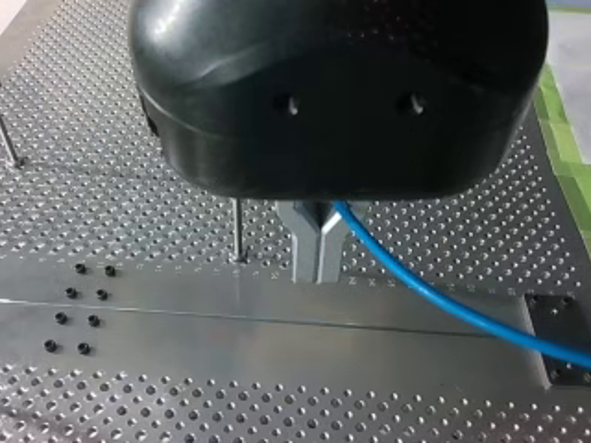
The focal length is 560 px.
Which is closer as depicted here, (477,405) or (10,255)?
(477,405)

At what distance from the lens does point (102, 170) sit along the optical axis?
2.186ft

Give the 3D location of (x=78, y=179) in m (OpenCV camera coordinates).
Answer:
(-0.256, -0.049, 0.654)

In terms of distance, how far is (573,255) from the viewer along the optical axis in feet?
2.012

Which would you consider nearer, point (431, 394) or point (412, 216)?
point (431, 394)

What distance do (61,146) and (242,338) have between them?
35.9 centimetres

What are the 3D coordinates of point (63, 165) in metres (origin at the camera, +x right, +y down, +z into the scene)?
(-0.279, -0.068, 0.669)

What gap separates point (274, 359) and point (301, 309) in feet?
0.202

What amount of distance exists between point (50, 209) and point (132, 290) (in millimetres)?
155

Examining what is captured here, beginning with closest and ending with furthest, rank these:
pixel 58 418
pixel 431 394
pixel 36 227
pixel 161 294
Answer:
1. pixel 58 418
2. pixel 431 394
3. pixel 161 294
4. pixel 36 227

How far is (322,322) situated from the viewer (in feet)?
1.767

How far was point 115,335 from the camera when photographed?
515 millimetres

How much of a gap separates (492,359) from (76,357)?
378 millimetres

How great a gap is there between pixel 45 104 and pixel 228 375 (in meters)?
0.478

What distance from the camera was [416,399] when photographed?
0.494 meters

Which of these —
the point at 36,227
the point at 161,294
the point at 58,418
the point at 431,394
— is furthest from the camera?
the point at 36,227

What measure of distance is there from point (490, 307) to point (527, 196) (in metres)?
0.180

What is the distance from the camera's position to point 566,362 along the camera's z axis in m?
0.514

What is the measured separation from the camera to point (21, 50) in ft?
2.742

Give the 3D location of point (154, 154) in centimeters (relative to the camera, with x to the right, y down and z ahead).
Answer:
(-17.5, -8.4, 69.3)

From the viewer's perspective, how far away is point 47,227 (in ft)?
1.971

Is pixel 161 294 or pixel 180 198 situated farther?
pixel 180 198

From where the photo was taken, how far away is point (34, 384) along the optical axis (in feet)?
1.575
